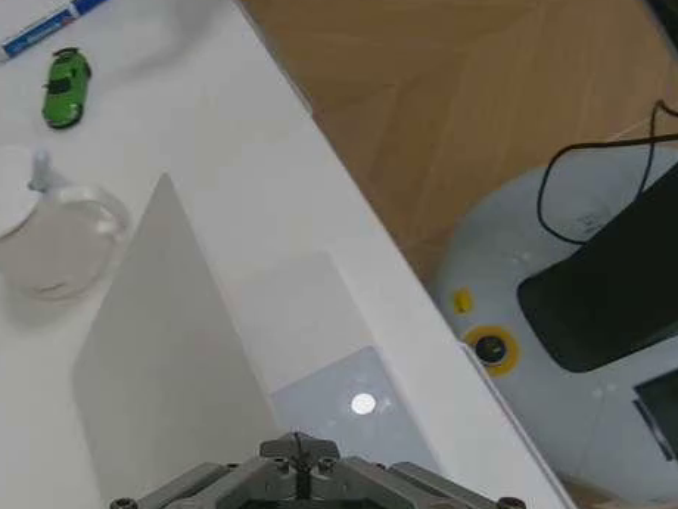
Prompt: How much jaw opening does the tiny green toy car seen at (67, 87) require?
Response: 4.0 cm

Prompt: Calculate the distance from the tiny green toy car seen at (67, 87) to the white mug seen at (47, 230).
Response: 21.5 cm

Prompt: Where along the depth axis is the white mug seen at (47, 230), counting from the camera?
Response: 41.4 cm

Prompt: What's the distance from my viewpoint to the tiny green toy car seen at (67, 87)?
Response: 55.5 cm

